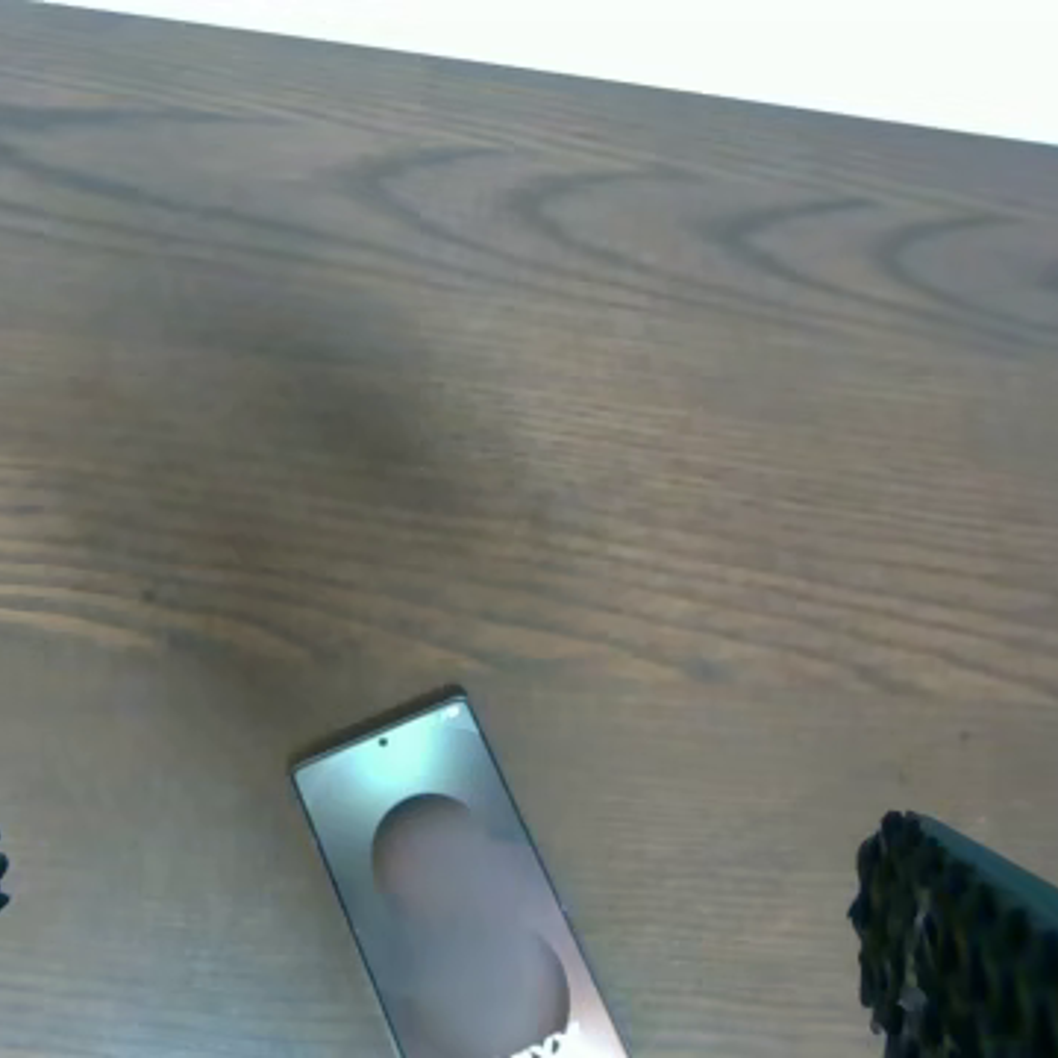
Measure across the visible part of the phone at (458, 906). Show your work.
Physical size ≈ 7.4 cm
Opposite edges: (360, 950), (543, 869)
Size in pixels = √((543 − 360)² + (950 − 869)²) = 200 px
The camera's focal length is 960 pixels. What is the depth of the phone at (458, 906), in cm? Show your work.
Depth = focal length × physical size ÷ size in pixels = 960 × 7.4 ÷ 200 = 35.5 cm
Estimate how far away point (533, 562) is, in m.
0.425
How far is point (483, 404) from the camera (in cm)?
45.4
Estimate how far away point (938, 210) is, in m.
0.548
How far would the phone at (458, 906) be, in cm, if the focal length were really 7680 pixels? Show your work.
Depth = focal length × physical size ÷ size in pixels = 7680 × 7.4 ÷ 200 = 284.2 cm
